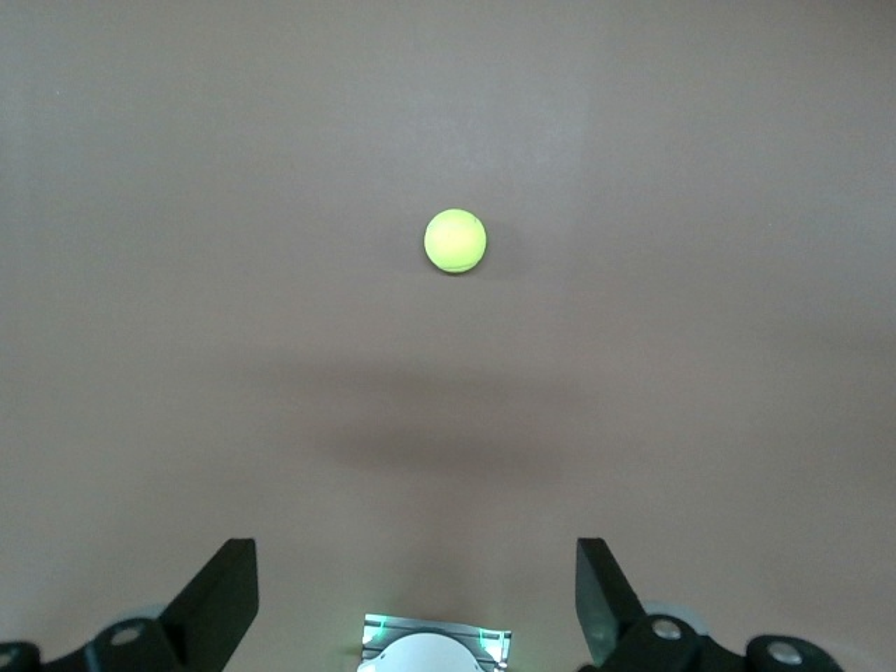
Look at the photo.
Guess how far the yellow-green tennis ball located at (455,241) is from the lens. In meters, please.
Depth: 0.564 m.

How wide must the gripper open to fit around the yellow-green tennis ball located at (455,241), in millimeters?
I'd put it at 66 mm.

